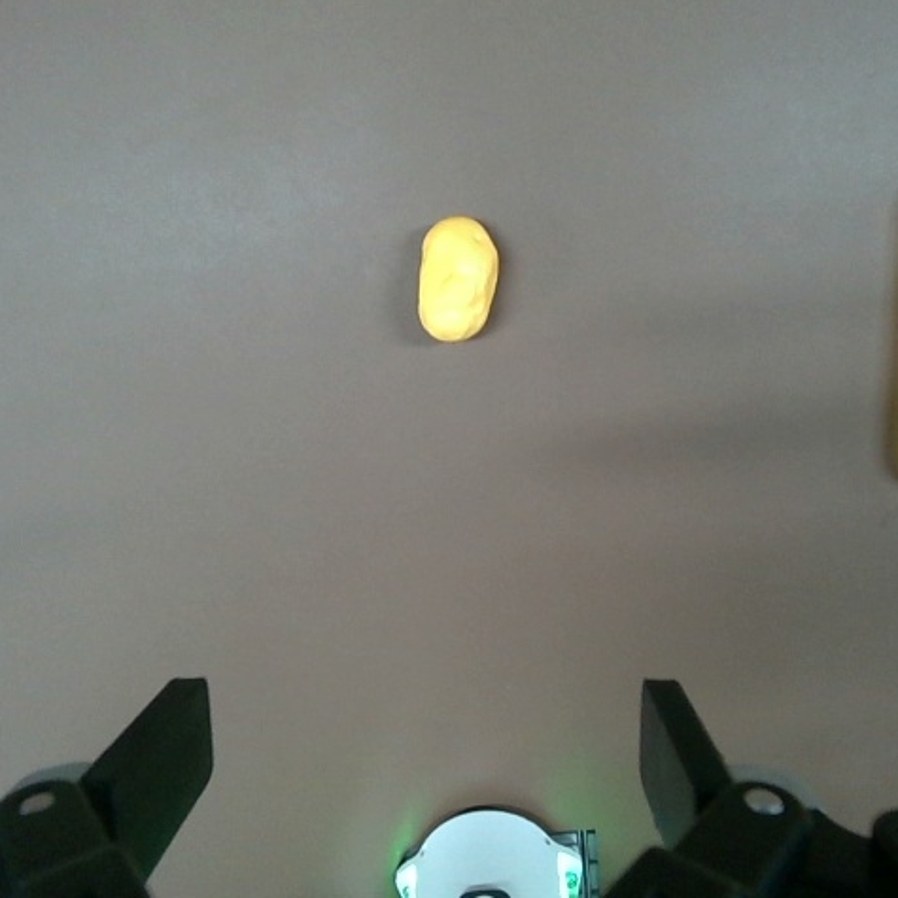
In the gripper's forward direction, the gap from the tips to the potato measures 371 millimeters.
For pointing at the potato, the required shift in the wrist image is up.
